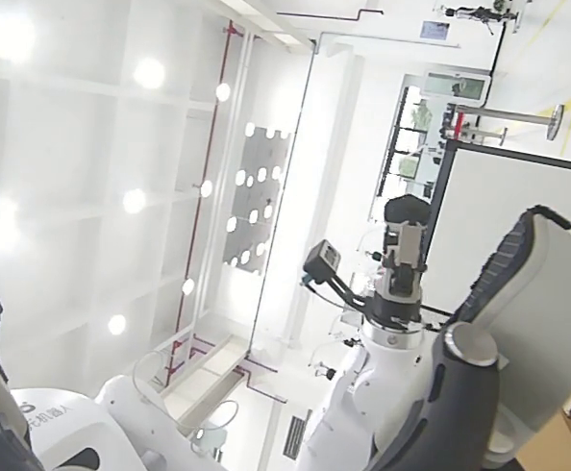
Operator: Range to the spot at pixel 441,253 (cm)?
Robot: Looks like 103.7 centimetres.
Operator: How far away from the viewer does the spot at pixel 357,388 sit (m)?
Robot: Approximately 0.648 metres.
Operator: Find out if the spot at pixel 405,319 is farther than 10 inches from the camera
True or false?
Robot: true
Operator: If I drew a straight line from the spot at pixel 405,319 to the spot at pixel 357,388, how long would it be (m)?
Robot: Straight line: 0.126 metres.
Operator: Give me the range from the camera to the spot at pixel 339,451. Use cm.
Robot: Looks like 66.9 centimetres.
